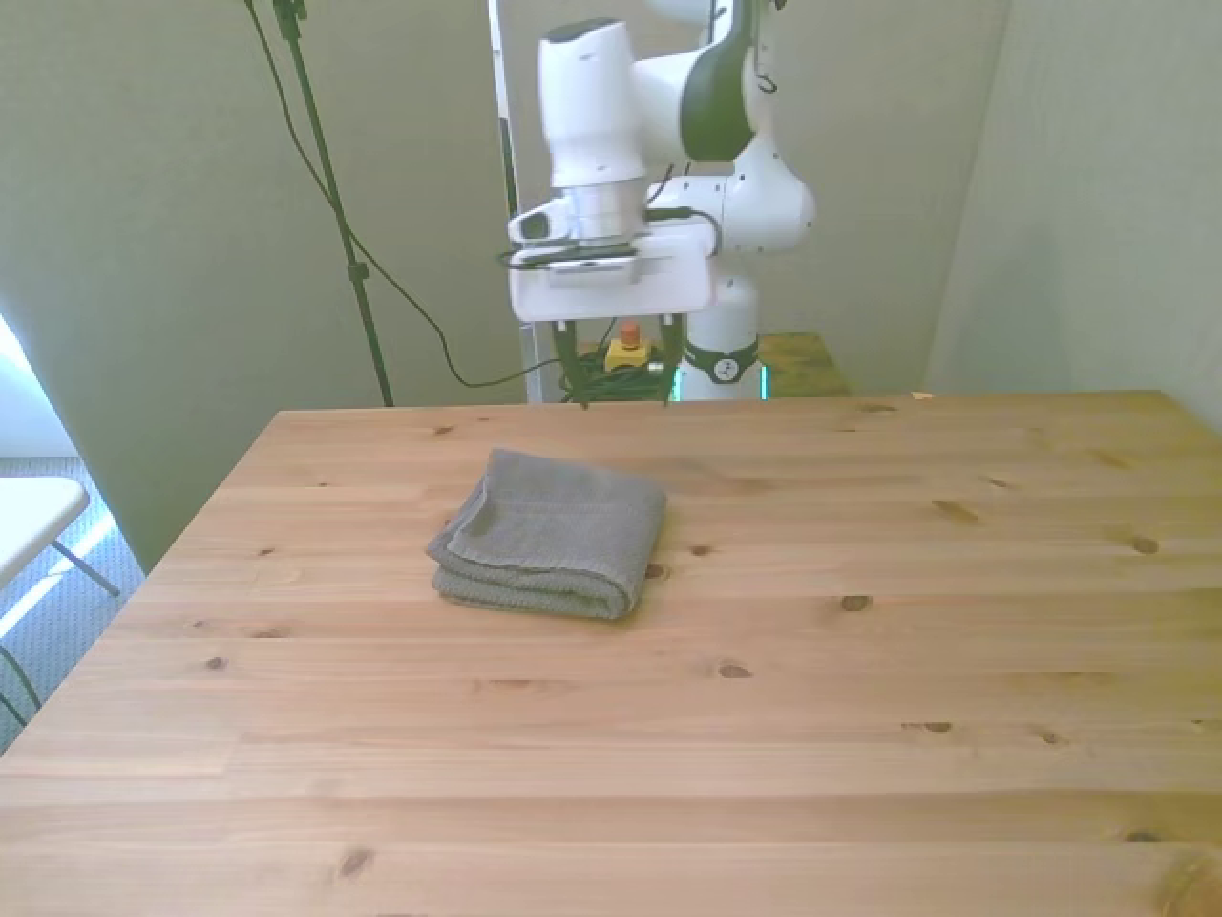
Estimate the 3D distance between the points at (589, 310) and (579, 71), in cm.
20.7
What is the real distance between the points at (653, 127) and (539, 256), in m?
0.16
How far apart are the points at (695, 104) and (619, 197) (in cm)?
10.5
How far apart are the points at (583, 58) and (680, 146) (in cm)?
12.3
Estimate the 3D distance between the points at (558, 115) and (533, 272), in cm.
14.7
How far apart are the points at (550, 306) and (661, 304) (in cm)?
11.1
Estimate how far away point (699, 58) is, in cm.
66.4
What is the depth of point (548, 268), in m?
0.72
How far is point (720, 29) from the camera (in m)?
0.70
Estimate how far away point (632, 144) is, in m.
0.67
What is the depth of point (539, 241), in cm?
69.7
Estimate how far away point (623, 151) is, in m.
0.66
